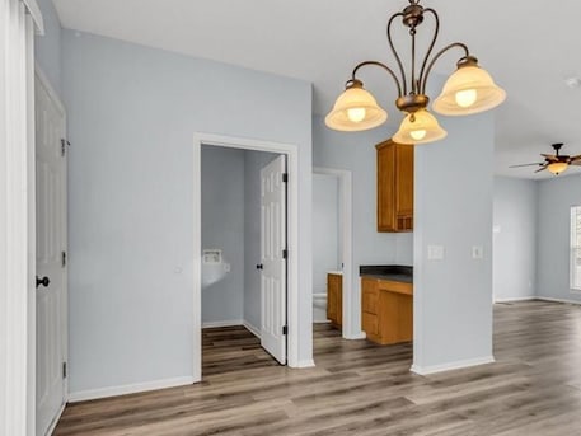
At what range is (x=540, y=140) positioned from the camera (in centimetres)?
548

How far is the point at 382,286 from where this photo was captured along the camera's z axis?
444 cm

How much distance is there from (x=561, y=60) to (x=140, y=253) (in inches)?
155

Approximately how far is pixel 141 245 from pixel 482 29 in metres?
3.12

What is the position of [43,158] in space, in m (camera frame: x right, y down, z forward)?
(-1.45, -0.35, 2.44)

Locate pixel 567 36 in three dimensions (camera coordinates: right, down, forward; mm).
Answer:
(2131, -1393, 2816)

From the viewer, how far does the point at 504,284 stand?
311 inches

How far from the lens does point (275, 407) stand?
2714 millimetres

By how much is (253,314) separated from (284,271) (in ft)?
5.42

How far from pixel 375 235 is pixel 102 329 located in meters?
3.28

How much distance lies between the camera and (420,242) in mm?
3465

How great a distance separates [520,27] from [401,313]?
3.15m

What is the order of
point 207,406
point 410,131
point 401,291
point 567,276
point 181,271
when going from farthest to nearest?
point 567,276, point 401,291, point 181,271, point 207,406, point 410,131

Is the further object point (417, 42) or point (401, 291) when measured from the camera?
point (401, 291)

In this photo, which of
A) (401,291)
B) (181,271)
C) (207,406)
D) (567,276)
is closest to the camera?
(207,406)

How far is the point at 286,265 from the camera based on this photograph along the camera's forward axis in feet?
12.1

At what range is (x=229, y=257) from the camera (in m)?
5.64

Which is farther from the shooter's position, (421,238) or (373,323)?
(373,323)

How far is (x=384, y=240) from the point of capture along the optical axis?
16.5 ft

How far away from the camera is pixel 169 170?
3.32m

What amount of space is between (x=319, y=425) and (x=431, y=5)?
9.45 ft

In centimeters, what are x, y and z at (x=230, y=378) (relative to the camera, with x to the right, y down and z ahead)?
(-52, 142, 336)

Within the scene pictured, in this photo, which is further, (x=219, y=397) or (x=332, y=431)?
(x=219, y=397)
